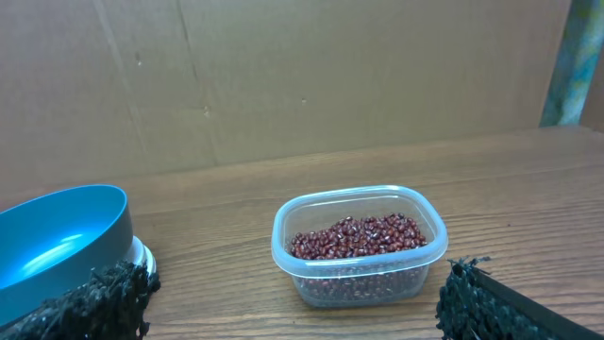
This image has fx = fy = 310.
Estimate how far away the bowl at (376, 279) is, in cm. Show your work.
Actual span ≈ 15.0 cm
Opposite edges: (273, 257), (446, 235)
Apparent span = √((446 − 273)² + (257 − 235)²) = 174 px
Depth = focal length × actual span ÷ apparent span = 310 × 15.0 ÷ 174 = 26.7 cm
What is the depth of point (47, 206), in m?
0.363
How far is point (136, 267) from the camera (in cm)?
8.8
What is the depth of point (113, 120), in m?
0.604
